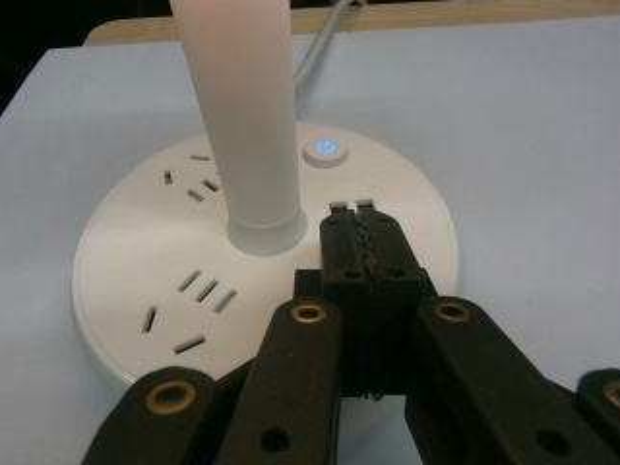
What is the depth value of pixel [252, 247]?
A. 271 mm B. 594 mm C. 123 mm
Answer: C.
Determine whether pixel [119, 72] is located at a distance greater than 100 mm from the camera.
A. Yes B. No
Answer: A.
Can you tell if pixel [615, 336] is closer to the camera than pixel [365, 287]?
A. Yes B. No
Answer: B.
